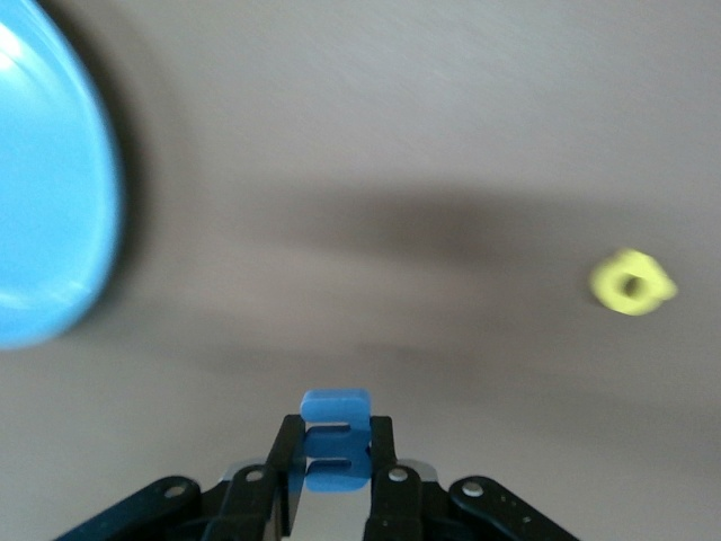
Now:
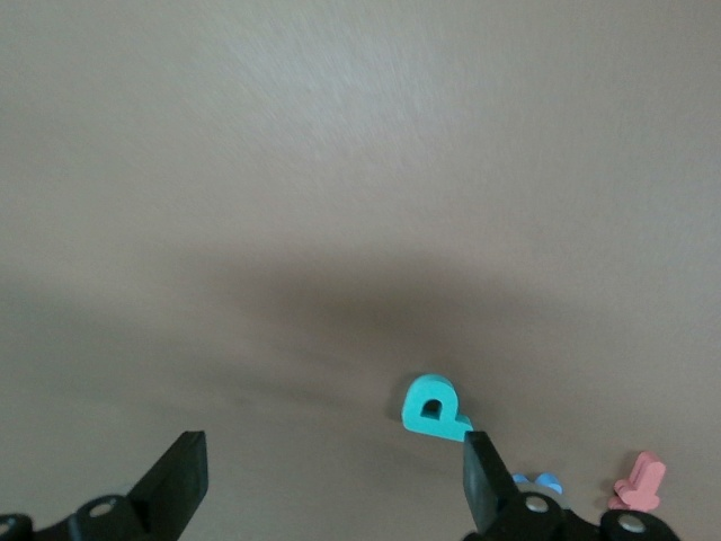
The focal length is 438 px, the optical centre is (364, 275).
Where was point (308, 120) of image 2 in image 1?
[680, 244]
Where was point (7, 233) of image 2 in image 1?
[408, 369]
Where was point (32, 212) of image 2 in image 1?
[428, 351]
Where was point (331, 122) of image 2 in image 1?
[705, 243]
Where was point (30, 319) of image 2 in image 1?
[429, 428]
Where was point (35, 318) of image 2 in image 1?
[432, 427]
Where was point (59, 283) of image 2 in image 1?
[451, 400]
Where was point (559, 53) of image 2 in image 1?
out of view
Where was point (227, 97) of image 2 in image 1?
[599, 238]
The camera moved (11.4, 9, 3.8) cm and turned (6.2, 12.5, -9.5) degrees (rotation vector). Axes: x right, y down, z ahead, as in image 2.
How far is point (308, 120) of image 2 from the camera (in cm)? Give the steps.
Match in image 1: (680, 244)
Lens distortion: small
Without the rotation = (680, 244) rotated by (-6.2, -12.5, 9.5) degrees = (551, 332)
Shift in x = 551 - 308 = 243 px
Pixels from centre = 551 - 364 = 187 px
Depth = (focal length × move right - pixels from centre × move ahead) / shift = (438 × 11.4 - 187 × 3.8) / 243 = (4993.2 - 710.6) / 243 = 4282.6 / 243 = 17.6 cm
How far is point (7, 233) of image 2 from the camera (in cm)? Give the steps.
Match in image 1: (408, 369)
Lens distortion: small
Without the rotation = (408, 369) rotated by (-6.2, -12.5, 9.5) degrees = (291, 419)
Shift in x = 291 - 7 = 284 px
Pixels from centre = 291 - 364 = -73 px
Depth = (focal length × move right - pixels from centre × move ahead) / shift = (438 × 11.4 - (-73) × 3.8) / 284 = (4993.2 - (-277.4)) / 284 = 5270.6 / 284 = 18.6 cm
